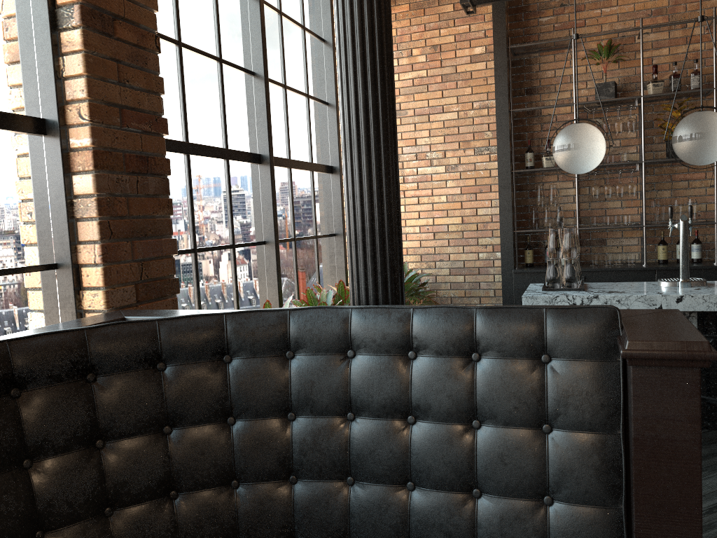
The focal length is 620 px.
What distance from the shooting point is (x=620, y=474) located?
149cm

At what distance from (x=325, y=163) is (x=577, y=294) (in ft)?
7.31

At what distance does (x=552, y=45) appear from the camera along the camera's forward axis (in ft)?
19.7

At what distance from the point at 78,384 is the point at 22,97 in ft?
4.21

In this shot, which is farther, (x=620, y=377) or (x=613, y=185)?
(x=613, y=185)

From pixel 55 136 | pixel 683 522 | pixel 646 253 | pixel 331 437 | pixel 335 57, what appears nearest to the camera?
pixel 683 522

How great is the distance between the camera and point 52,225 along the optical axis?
2.42 meters

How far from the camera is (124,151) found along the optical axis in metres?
2.55

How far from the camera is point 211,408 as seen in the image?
173 centimetres

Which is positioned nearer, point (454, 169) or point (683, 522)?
point (683, 522)

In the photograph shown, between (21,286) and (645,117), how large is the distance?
18.0 feet

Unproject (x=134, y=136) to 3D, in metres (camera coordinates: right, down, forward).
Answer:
(-0.93, -0.55, 2.58)

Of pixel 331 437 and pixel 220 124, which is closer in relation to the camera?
pixel 331 437

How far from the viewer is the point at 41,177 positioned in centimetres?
238

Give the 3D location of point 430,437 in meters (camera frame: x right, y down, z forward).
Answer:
(0.19, 0.45, 1.64)

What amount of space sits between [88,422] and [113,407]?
0.22 feet

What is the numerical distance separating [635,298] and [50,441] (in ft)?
11.0

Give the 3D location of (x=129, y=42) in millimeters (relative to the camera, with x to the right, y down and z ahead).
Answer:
(-950, -938, 2572)

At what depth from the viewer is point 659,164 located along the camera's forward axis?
5.80 metres

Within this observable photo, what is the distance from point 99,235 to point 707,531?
287cm

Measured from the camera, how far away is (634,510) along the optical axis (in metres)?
1.42

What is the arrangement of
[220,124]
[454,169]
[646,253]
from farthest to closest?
1. [454,169]
2. [646,253]
3. [220,124]

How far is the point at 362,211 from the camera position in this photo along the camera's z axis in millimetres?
2165
